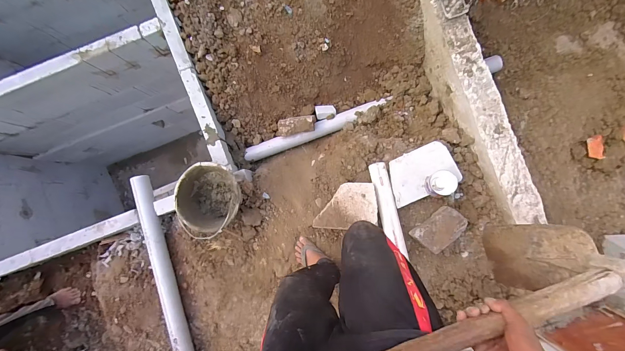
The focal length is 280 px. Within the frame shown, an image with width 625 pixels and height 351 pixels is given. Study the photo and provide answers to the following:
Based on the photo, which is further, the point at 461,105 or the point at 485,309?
the point at 461,105

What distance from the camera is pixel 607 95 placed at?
1.265m

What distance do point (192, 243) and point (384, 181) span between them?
3.197ft

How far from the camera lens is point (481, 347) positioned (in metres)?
0.426

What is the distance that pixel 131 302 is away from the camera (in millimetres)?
1333

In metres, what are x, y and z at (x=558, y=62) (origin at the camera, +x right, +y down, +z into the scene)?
(1.190, -0.546, 1.349)

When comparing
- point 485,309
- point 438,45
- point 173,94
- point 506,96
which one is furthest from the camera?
point 173,94

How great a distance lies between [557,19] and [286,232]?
5.426 ft

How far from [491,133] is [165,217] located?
5.091 ft

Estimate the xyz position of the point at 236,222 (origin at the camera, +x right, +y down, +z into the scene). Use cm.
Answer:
(-37.0, 22.9, 135.8)

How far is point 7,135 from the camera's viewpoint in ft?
5.485

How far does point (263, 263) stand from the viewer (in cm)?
128.0

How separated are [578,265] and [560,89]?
109.4 cm

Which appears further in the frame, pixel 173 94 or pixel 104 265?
pixel 173 94

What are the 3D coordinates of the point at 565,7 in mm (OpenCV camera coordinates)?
(1205, -800, 1330)

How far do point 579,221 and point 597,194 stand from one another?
0.526 feet

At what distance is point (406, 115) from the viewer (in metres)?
1.361

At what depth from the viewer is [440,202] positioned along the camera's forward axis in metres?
1.198

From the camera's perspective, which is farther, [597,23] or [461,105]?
[597,23]

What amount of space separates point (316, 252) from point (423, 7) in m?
1.123

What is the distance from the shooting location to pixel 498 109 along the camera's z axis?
1114mm

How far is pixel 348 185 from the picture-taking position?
1166 millimetres

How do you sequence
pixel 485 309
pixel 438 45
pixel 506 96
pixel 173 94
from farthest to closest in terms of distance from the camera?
pixel 173 94 → pixel 506 96 → pixel 438 45 → pixel 485 309
